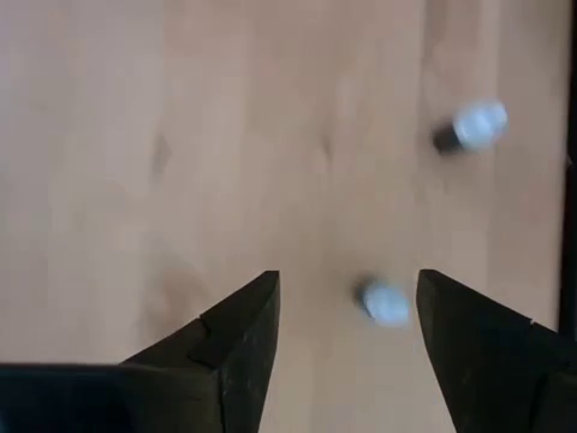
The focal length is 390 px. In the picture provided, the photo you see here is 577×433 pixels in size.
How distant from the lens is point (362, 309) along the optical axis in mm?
211

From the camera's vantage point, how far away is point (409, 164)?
217 mm

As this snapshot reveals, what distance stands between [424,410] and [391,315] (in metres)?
0.080

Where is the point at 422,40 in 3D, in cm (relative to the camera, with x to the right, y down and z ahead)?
(7.7, -10.1, 22.1)

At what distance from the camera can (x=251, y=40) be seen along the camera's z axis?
0.211 meters

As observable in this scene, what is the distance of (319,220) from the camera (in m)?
0.211

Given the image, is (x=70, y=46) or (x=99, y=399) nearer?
(x=99, y=399)

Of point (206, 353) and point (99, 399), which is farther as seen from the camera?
point (206, 353)

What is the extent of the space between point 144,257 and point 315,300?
0.091 metres

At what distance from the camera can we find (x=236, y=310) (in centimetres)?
8.2

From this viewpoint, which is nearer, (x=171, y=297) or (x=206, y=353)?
(x=206, y=353)

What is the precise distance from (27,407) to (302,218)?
0.178 meters

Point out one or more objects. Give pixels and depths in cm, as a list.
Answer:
- bottle [385,302]: 17.8 cm

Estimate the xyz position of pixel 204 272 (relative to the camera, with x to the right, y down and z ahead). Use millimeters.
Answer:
(-43, 29, 204)

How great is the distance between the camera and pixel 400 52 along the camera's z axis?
219 mm

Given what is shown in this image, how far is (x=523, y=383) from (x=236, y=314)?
0.174 feet

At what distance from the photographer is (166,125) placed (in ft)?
0.672

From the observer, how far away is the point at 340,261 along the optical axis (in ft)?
0.692
